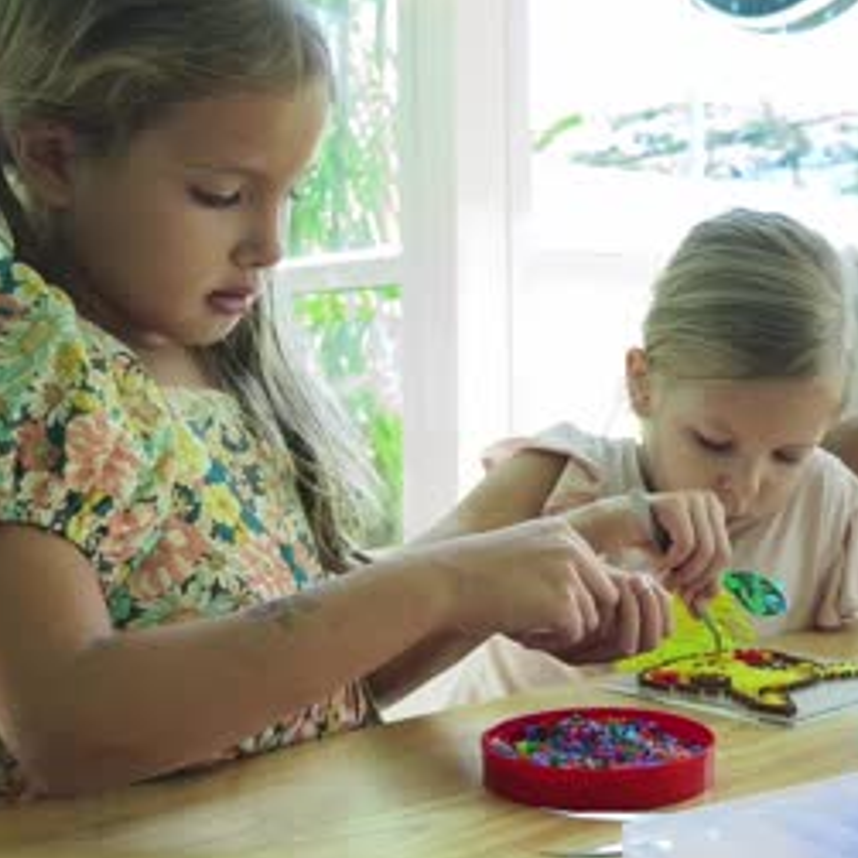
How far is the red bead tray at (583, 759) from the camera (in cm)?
79.5
